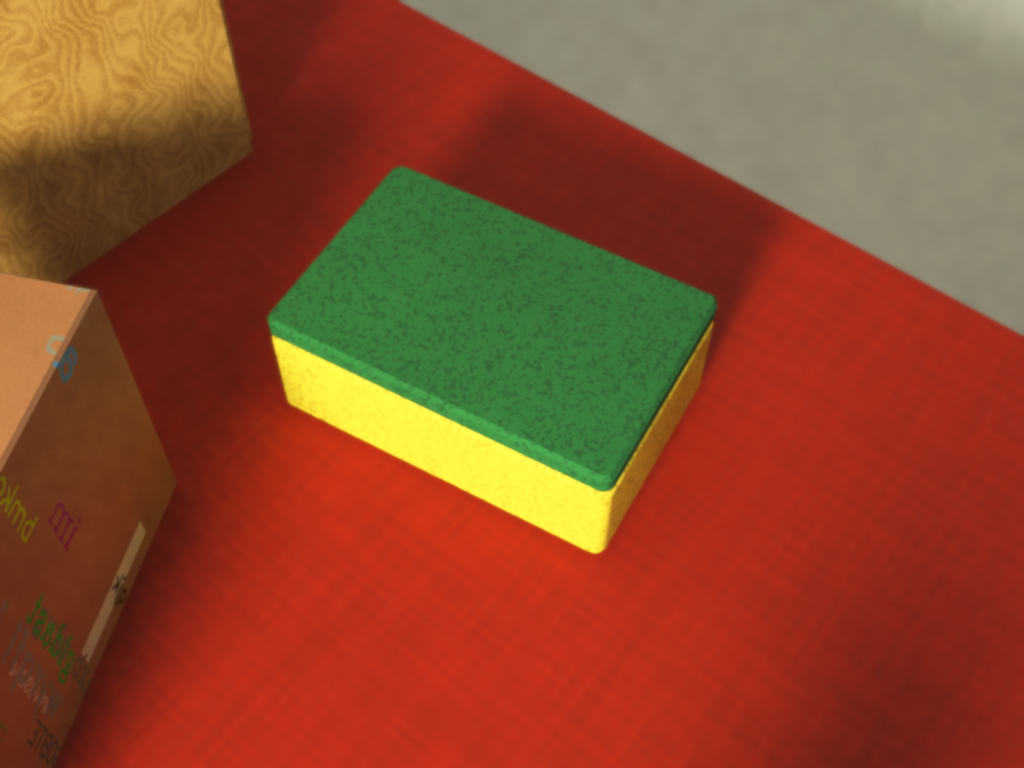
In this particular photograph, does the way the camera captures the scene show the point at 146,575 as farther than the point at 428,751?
Yes

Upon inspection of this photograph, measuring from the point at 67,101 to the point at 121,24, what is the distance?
0.022 meters

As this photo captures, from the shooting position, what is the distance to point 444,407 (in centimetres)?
27.0

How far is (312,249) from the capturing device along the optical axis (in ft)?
1.115

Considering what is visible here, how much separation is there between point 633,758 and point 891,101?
1.916 feet

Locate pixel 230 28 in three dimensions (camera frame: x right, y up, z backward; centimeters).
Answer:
(-8.8, 11.1, -39.2)

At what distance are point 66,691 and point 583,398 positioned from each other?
4.84 inches

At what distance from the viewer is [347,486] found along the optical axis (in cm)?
29.8

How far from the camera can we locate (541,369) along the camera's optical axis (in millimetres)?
275

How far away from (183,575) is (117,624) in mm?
17

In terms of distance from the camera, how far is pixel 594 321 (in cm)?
28.3

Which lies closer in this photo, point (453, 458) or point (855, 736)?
point (855, 736)

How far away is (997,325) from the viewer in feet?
1.071

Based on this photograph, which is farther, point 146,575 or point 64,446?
point 146,575

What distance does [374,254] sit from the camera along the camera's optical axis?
0.294 m

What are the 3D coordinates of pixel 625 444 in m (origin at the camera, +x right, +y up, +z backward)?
(0.024, -0.013, -0.264)

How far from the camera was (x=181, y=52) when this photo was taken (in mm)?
318
